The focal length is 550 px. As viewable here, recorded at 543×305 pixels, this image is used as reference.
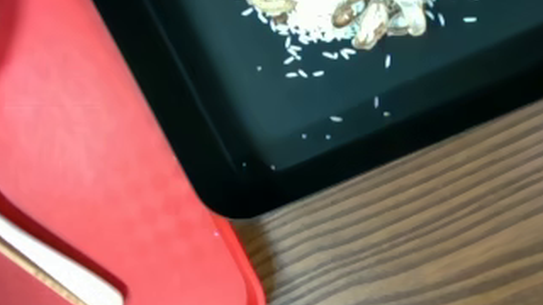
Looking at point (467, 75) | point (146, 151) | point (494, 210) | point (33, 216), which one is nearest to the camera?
point (467, 75)

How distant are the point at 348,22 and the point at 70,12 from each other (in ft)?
0.534

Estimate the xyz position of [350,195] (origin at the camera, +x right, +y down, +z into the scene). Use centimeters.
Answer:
(4.8, 2.6, 32.8)

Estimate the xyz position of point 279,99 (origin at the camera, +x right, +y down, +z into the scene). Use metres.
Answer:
(0.005, -0.031, 0.317)

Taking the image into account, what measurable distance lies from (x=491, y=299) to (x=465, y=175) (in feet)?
0.270

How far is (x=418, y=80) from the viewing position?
297mm

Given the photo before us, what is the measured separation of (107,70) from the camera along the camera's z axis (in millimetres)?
336

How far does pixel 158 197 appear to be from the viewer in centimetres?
35.2

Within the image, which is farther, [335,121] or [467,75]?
[335,121]

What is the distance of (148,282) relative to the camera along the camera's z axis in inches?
14.61

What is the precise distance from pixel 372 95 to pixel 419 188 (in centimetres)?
6.3

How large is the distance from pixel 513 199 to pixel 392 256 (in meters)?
0.079

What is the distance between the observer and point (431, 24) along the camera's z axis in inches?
11.30

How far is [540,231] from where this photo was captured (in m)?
0.309

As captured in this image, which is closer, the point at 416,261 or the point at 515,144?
the point at 515,144

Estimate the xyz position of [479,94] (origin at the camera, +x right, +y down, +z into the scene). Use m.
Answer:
(0.113, -0.032, 0.289)

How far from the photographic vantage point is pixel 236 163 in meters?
0.333

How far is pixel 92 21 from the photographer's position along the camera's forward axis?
329mm

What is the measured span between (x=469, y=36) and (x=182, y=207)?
0.651 feet

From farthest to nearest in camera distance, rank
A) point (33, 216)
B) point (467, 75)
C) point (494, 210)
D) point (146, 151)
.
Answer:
point (33, 216)
point (146, 151)
point (494, 210)
point (467, 75)

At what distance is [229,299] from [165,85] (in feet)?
0.474

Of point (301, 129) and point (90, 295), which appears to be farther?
point (90, 295)

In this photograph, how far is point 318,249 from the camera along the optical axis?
342 millimetres
